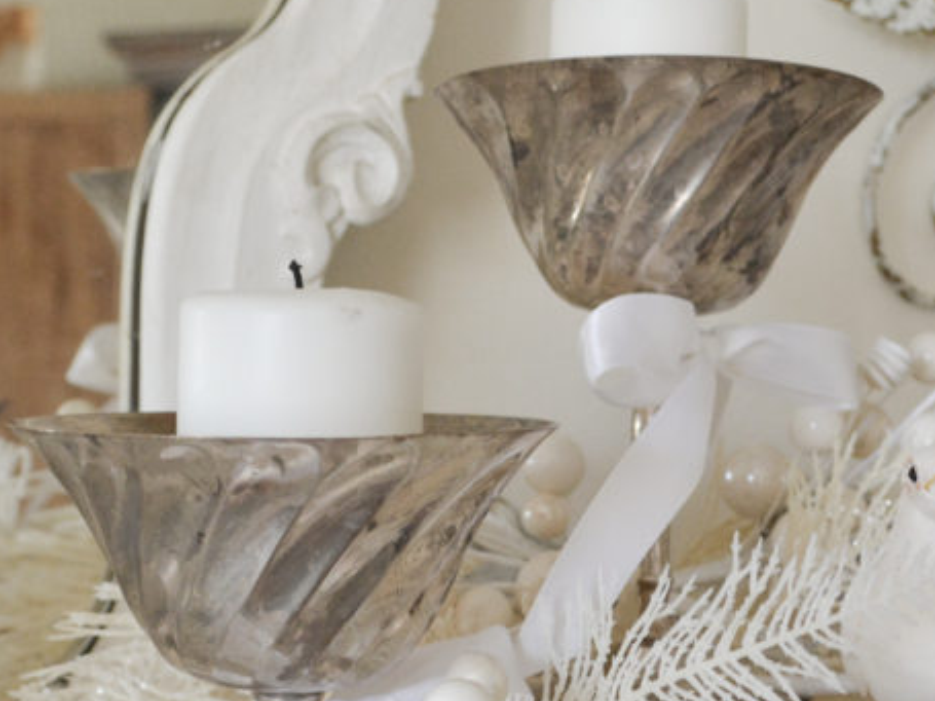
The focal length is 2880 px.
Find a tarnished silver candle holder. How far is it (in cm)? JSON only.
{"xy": [282, 535], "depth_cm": 76.9}
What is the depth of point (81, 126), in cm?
100.7
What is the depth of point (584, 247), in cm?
95.6
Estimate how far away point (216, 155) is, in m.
1.03
